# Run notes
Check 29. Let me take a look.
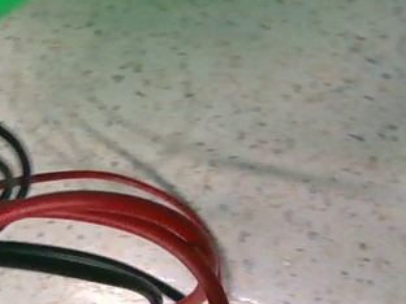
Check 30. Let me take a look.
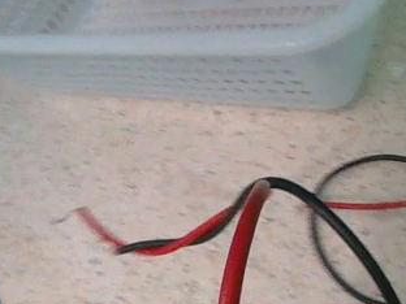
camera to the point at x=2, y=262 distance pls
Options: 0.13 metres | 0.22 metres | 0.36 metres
0.36 metres

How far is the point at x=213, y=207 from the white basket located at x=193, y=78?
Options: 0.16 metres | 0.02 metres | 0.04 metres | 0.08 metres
0.08 metres

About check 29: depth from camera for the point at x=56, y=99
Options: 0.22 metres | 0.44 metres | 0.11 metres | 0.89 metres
0.22 metres

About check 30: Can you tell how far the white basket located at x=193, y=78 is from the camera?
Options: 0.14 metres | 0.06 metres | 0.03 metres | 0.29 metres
0.29 metres

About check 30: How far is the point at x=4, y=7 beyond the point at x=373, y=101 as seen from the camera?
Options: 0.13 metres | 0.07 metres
0.13 metres

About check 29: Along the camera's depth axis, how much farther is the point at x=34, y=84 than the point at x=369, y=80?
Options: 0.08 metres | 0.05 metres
0.05 metres

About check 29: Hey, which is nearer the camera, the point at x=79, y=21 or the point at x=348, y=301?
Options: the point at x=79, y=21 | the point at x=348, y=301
the point at x=348, y=301

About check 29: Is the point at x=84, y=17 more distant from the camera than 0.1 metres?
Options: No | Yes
Yes

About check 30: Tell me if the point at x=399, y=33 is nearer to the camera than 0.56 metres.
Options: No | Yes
Yes

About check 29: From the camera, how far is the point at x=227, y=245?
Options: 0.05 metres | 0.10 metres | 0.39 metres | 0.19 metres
0.19 metres

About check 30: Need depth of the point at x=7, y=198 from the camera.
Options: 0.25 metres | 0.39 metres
0.39 metres

